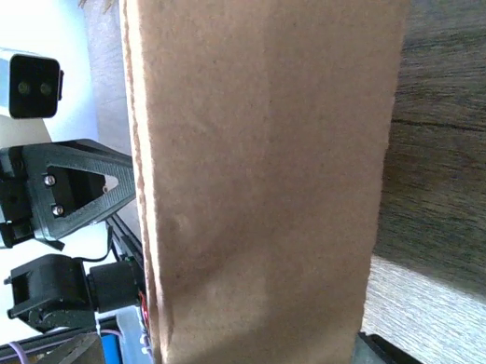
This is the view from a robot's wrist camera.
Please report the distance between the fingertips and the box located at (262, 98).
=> About 2.5 inches from the box located at (262, 98).
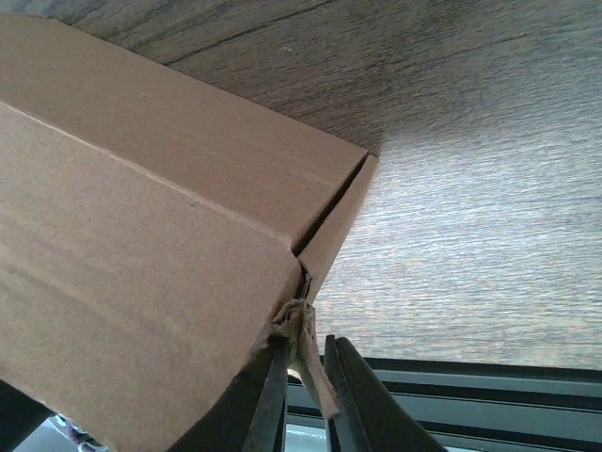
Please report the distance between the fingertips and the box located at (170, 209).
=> About 2.0 inches from the box.
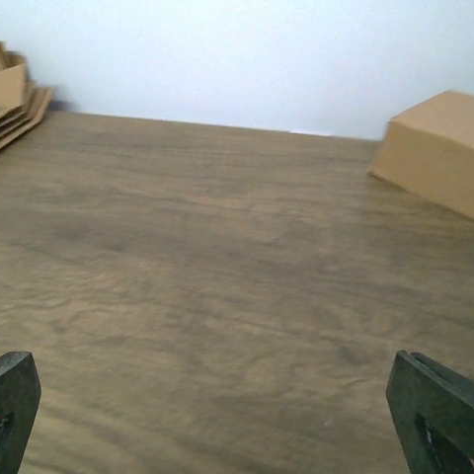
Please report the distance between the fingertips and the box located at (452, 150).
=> About 12.5 inches from the box located at (452, 150).
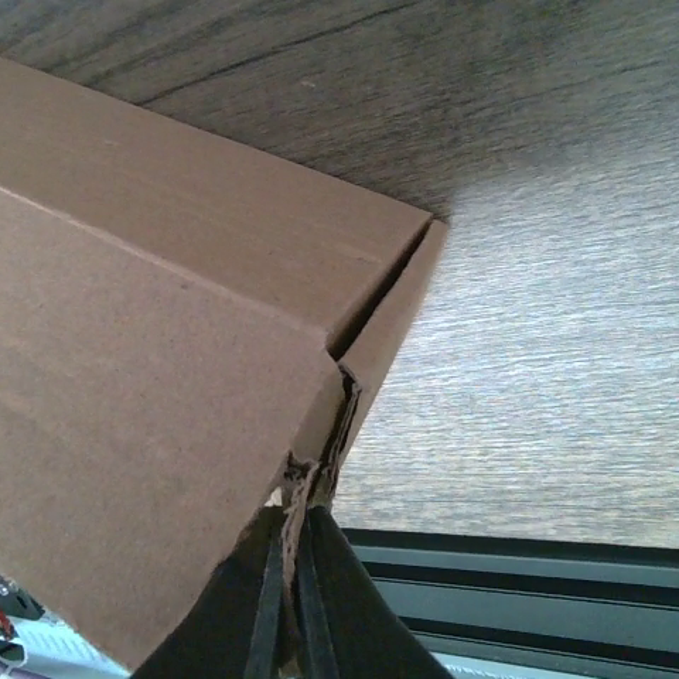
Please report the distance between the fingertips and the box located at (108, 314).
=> About 1.9 inches from the box.
